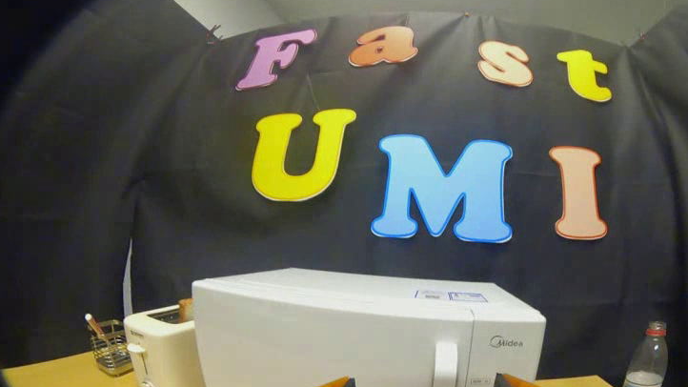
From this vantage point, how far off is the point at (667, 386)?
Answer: Around 31.4 centimetres.
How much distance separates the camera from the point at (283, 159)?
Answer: Roughly 91.3 centimetres.
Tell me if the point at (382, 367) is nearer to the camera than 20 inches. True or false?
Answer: True
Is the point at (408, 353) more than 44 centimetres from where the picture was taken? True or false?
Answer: False
